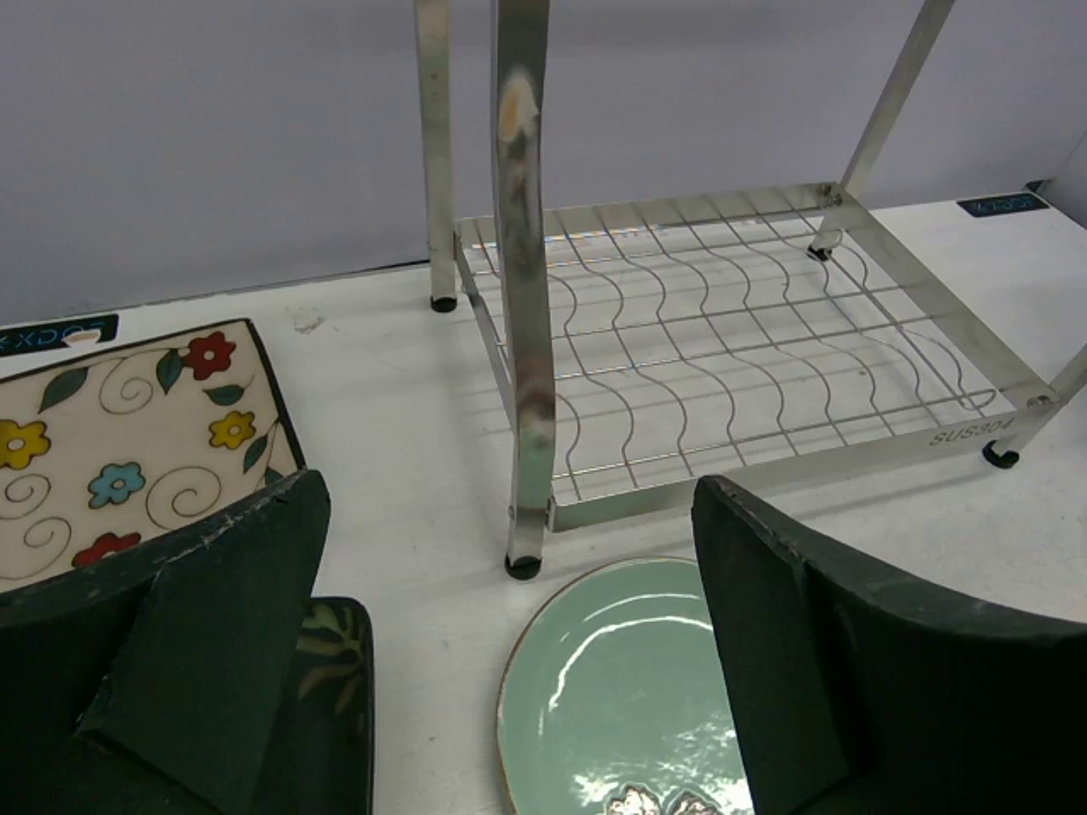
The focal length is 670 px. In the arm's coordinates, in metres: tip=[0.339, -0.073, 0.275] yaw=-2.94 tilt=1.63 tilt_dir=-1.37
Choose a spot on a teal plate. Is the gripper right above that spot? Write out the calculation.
Teal plate: pixel (613, 703)
Spot straight below the gripper: (487, 792)
Error right in the picture ≈ 0.068 m
Error up in the picture ≈ 0.044 m
Picture right, in the arm's axes = (cos(yaw), sin(yaw)) = (cos(-2.94), sin(-2.94)) = (-0.980, -0.200)
Picture up, in the arm's axes = (-sin(yaw), cos(yaw)) = (0.200, -0.980)
Move = error right * picture right + error up * picture up = 0.068 * (-0.980, -0.200) + 0.044 * (0.200, -0.980) = (-0.058, -0.057) m
Target = tip + move = (0.339, -0.073) + (-0.058, -0.057) = (0.281, -0.130) m
Distance to move = sqrt((-0.058)^2 + (-0.057)^2) = 0.081 m
Lined up (within 0.02 m)? 0.081 >= 0.02, so no
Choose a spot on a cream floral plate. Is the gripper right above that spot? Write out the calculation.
Cream floral plate: pixel (133, 440)
Spot straight below the gripper: (487, 792)
Error right in the picture ≈ -0.259 m
Error up in the picture ≈ 0.211 m
Picture right, in the arm's axes = (cos(yaw), sin(yaw)) = (cos(-2.94), sin(-2.94)) = (-0.980, -0.200)
Picture up, in the arm's axes = (-sin(yaw), cos(yaw)) = (0.200, -0.980)
Move = error right * picture right + error up * picture up = -0.259 * (-0.980, -0.200) + 0.211 * (0.200, -0.980) = (0.296, -0.155) m
Target = tip + move = (0.339, -0.073) + (0.296, -0.155) = (0.635, -0.228) m
Distance to move = sqrt(0.296^2 + (-0.155)^2) = 0.334 m
Lined up (within 0.02 m)? 0.334 >= 0.02, so no
